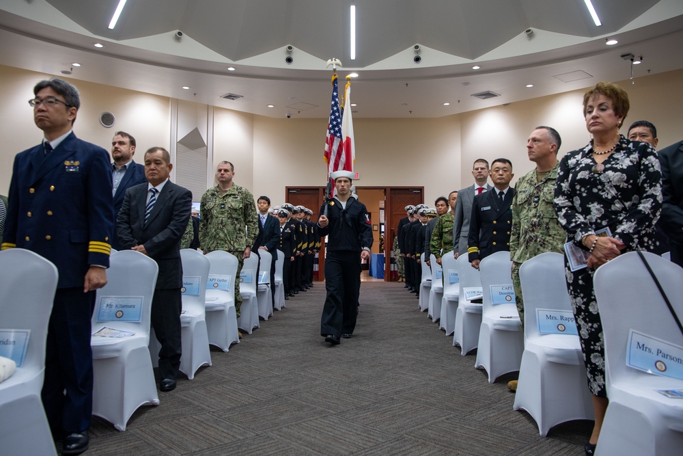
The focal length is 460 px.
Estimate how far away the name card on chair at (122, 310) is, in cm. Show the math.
Edges: (98, 308), (142, 309)
Actual size ≈ 25.9 cm
Size in the image = √((142 - 98)² + (309 - 308)²) = 44 px
Distance = focal length × actual size / size in the image = 460 × 25.9 / 44 = 270.8 cm
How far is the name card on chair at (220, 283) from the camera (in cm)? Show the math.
Edges: (207, 281), (231, 283)
Actual size ≈ 22.2 cm
Size in the image = √((231 - 207)² + (283 - 281)²) = 24 px
Distance = focal length × actual size / size in the image = 460 × 22.2 / 24 = 425.5 cm
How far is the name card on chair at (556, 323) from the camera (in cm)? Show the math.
Edges: (536, 321), (575, 322)
Actual size ≈ 21.1 cm
Size in the image = √((575 - 536)² + (322 - 321)²) = 39 px
Distance = focal length × actual size / size in the image = 460 × 21.1 / 39 = 248.9 cm
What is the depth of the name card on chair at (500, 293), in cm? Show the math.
Edges: (490, 294), (514, 294)
Actual size ≈ 17.9 cm
Size in the image = 514 - 490 = 24 px
Distance = focal length × actual size / size in the image = 460 × 17.9 / 24 = 343.1 cm
